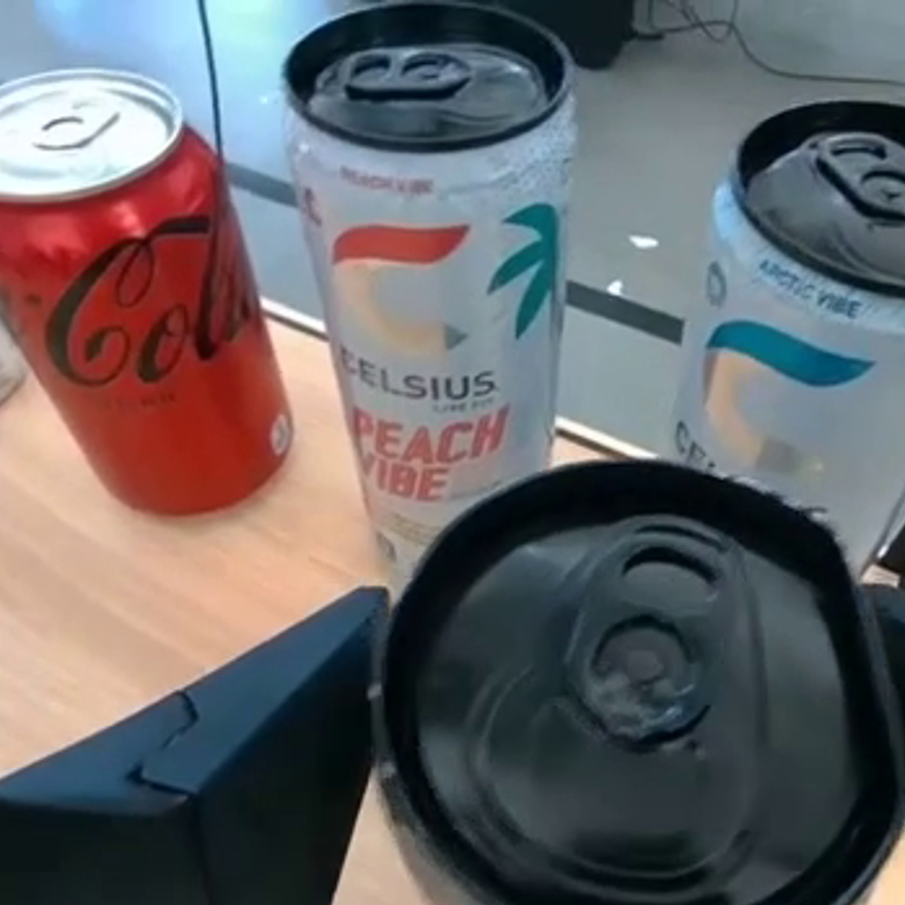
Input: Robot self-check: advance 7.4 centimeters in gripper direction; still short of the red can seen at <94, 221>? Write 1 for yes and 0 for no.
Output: 1
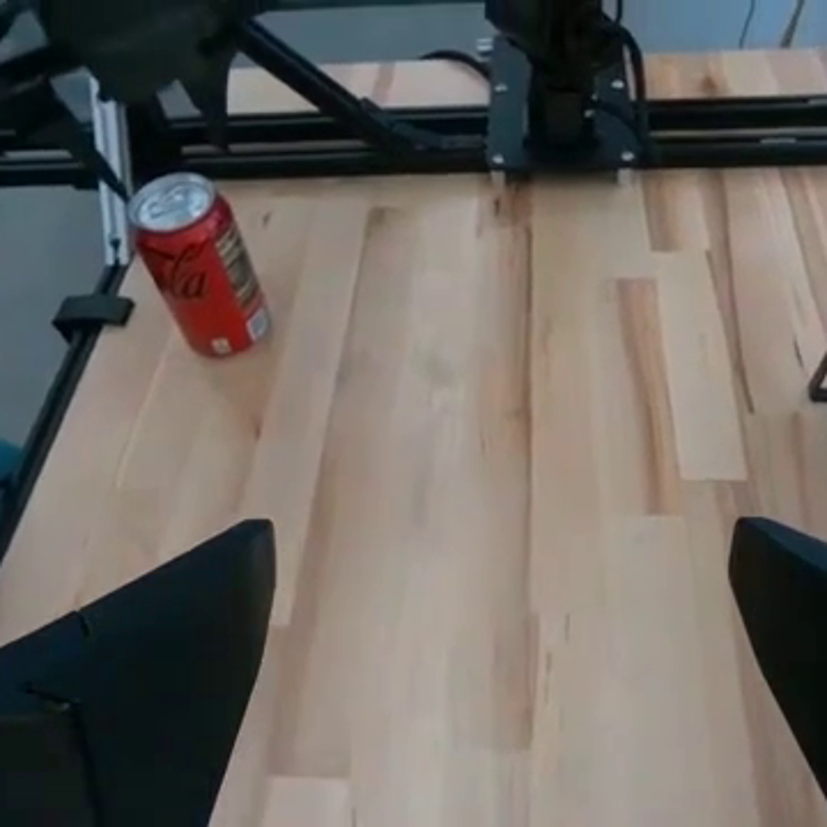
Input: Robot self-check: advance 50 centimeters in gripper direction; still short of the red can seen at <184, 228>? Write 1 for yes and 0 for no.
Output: 0
